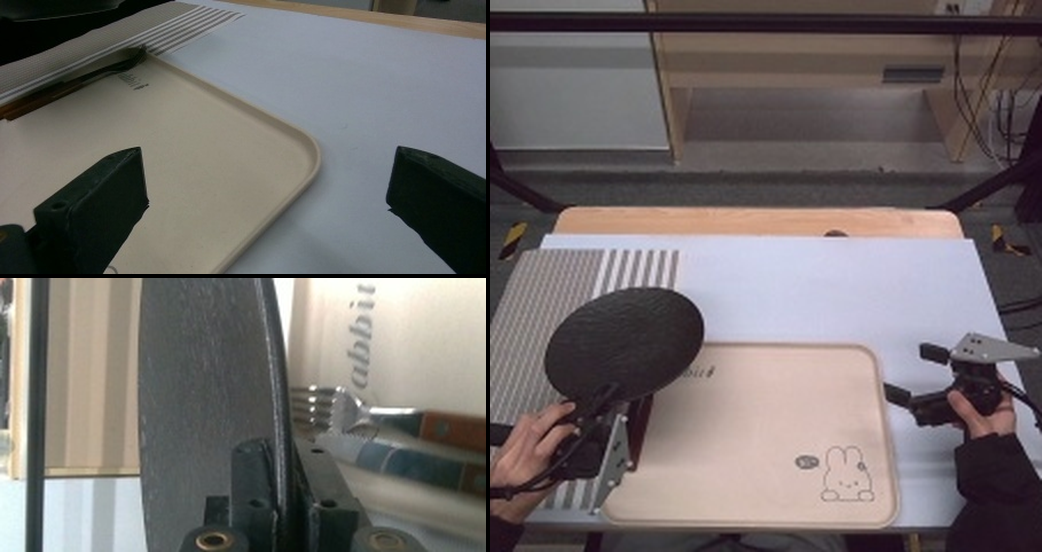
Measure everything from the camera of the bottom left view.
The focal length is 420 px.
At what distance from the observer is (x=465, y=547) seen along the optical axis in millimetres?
171

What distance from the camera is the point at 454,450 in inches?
6.95

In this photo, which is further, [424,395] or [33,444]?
[33,444]

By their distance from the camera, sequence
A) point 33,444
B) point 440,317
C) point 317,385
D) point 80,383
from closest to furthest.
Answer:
point 440,317
point 317,385
point 33,444
point 80,383

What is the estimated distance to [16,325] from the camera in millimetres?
1291

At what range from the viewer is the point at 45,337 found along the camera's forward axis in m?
1.11

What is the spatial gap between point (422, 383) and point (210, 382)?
0.340ft

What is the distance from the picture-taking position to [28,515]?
1.04 m

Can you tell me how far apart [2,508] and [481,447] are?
136.0cm

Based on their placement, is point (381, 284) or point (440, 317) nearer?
point (440, 317)

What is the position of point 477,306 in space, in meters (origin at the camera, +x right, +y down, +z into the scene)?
(0.096, -0.044, 0.178)

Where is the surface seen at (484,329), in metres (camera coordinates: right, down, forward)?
(0.097, -0.034, 0.175)

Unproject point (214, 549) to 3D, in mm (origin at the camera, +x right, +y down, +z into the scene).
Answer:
(-5, 22, 68)

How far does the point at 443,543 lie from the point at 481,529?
0.02 metres

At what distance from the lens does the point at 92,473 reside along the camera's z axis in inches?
54.89

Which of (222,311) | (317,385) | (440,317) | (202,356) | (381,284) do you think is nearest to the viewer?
(222,311)

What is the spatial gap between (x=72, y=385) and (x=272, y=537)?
1.43 m

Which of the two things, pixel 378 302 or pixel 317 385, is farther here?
pixel 317 385

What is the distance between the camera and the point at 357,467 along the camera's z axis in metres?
0.23

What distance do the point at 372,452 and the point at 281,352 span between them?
144mm

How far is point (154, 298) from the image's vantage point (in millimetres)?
209

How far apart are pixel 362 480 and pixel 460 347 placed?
0.08 metres

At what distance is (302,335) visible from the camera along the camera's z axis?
269 millimetres
